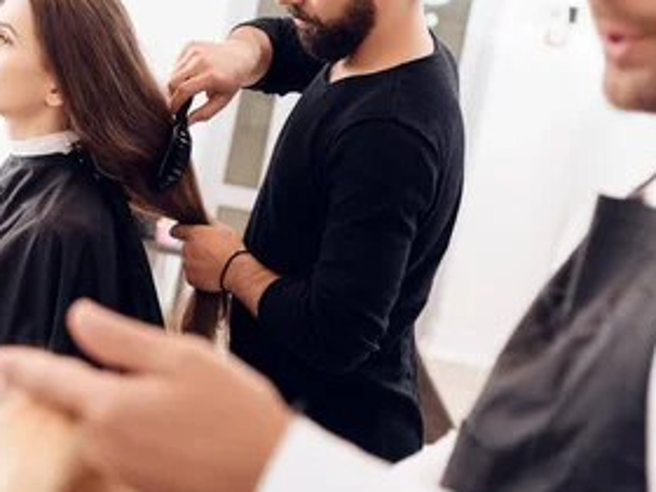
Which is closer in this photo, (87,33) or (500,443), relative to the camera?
(500,443)

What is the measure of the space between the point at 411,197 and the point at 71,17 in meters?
0.74

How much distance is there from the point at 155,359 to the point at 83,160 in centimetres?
167

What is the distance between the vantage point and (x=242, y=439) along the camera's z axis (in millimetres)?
645

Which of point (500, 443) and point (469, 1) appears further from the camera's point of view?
point (469, 1)

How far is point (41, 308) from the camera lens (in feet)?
6.86

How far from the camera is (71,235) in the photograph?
213 cm

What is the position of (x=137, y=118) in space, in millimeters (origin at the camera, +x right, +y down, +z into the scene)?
(-296, -198, 2264)

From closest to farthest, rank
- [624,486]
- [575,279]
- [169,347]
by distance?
[169,347], [624,486], [575,279]

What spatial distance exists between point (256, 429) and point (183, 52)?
149 cm

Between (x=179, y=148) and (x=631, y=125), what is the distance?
13.4ft

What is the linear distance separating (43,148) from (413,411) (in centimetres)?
72

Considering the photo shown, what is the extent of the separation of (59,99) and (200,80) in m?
0.33

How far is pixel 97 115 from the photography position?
2.25 metres

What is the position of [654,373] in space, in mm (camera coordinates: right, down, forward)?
(184, 72, 855)

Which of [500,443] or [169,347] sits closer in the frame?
[169,347]

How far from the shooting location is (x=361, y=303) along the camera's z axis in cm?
184

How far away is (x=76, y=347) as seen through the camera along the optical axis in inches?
80.2

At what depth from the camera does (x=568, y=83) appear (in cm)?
661

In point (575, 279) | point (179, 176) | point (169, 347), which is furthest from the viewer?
point (179, 176)

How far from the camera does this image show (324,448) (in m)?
0.66

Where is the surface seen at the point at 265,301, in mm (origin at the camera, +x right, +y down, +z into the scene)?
(-81, 71, 1908)

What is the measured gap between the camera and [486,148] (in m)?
6.59
